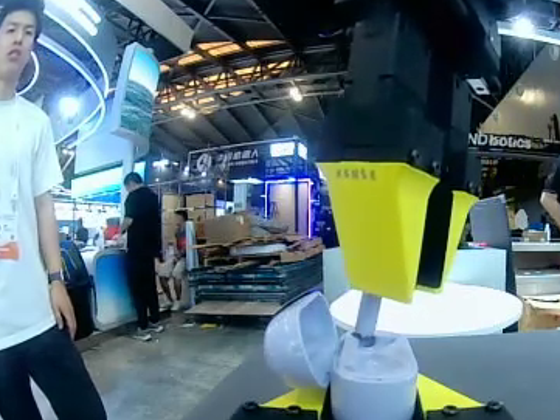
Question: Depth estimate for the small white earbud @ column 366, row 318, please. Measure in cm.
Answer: 9.3 cm

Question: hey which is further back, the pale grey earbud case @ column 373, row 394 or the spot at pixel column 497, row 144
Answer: The spot at pixel column 497, row 144

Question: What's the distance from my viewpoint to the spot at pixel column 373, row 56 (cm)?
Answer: 7.4 cm

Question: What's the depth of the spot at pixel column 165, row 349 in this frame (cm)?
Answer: 232.7 cm

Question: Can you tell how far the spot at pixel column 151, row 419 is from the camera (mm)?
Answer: 1325 mm

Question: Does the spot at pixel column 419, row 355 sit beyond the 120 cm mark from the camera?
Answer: No

